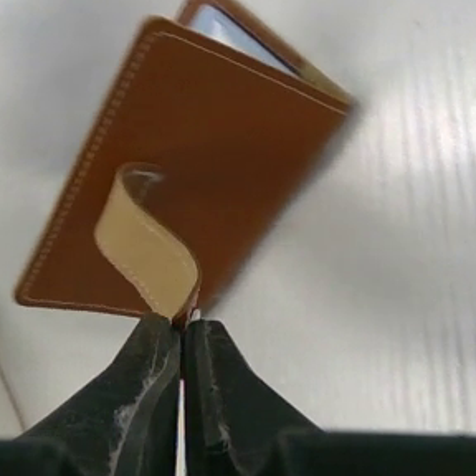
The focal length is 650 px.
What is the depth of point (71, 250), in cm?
20.6
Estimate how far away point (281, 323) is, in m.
0.233
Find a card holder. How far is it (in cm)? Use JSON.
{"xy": [207, 136], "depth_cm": 19.4}
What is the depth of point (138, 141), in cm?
18.9
